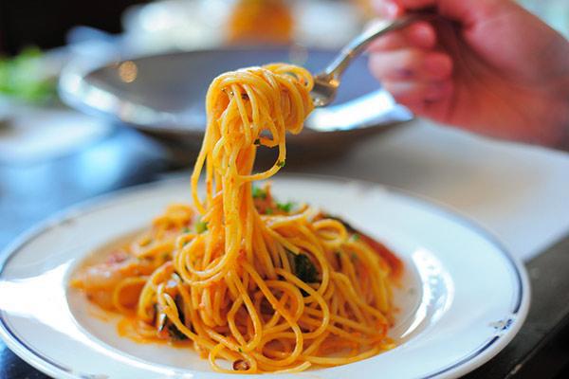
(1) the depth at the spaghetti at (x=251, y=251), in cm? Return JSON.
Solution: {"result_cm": 54.0}
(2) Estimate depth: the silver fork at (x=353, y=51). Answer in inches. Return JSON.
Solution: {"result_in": 24.4}
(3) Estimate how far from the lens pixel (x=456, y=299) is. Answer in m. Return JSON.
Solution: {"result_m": 0.534}
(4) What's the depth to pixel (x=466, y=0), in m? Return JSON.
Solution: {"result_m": 0.631}
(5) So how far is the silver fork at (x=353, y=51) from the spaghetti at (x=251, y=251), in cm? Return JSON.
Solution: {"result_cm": 14.9}
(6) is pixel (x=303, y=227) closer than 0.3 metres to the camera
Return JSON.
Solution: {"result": false}
